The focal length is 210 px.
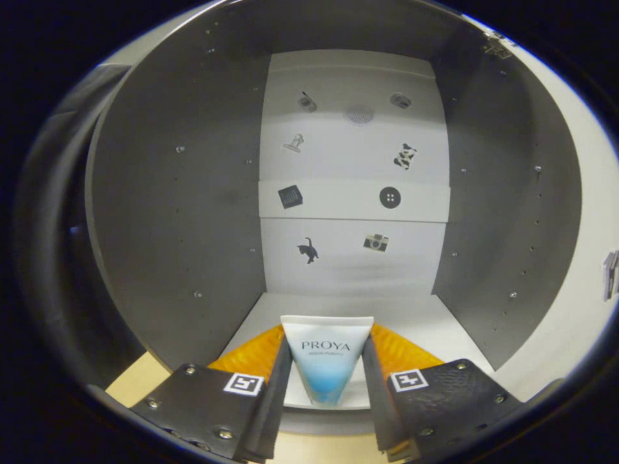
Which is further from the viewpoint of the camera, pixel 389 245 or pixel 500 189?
pixel 389 245

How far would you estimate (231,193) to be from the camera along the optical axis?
26.9 cm

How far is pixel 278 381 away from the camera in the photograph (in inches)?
2.96

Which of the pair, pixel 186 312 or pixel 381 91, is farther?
pixel 381 91

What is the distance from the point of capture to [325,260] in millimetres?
375

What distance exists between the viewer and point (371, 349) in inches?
4.01

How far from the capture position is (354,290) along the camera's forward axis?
376mm

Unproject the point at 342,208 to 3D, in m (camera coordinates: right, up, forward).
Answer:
(0.055, 0.046, 0.356)

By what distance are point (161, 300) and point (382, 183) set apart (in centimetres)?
36.0

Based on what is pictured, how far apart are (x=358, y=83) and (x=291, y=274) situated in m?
0.452

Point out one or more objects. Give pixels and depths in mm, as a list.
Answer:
- cabinet floor (426, 322): 252 mm
- back wall (354, 264): 370 mm
- tube (325, 364): 110 mm

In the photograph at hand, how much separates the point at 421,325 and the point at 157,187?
14.39 inches

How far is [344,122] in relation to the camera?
13.00 inches

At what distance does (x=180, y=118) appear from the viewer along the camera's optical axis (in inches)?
5.72

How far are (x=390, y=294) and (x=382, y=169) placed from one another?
26.8 centimetres

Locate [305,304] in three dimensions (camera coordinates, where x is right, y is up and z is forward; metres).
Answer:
(-0.007, -0.138, 0.333)

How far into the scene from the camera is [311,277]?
0.383 meters

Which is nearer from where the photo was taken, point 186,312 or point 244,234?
point 186,312
